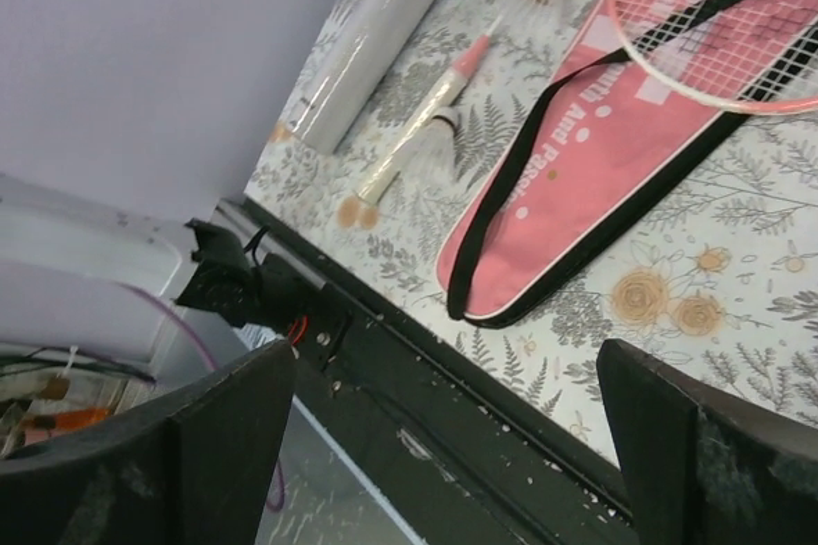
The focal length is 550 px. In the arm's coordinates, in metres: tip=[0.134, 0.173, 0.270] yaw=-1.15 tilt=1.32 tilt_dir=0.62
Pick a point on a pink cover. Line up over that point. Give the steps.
Pink cover: at (614, 126)
Going straight down, the gripper lands at: (710, 430)
Gap right in the picture ≈ -0.022 m
Gap up in the picture ≈ 0.225 m
Picture right, in the arm's axes = (cos(yaw), sin(yaw)) = (cos(-1.15), sin(-1.15)) = (0.408, -0.913)
Picture up, in the arm's axes = (-sin(yaw), cos(yaw)) = (0.913, 0.408)
Move = gap right × picture right + gap up × picture up = -0.022 × (0.408, -0.913) + 0.225 × (0.913, 0.408) = (0.196, 0.112) m
New position = tip + move = (0.134, 0.173) + (0.196, 0.112) = (0.330, 0.285) m
Length of the move = √(0.196² + 0.112²) = 0.226 m
Already lined up (within 0.02 m)? 0.226 ≥ 0.02, so no
